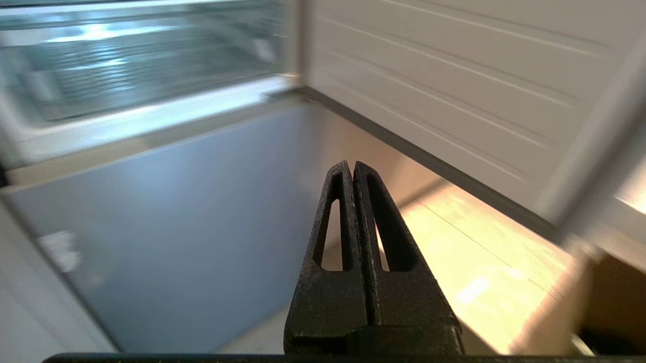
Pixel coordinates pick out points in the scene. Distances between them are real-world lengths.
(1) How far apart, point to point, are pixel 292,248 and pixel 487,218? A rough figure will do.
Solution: 96 centimeters
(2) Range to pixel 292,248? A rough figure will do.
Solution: 109 centimeters
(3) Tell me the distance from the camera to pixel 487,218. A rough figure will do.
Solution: 151 centimeters
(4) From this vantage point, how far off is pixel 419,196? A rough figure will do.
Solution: 160 centimeters
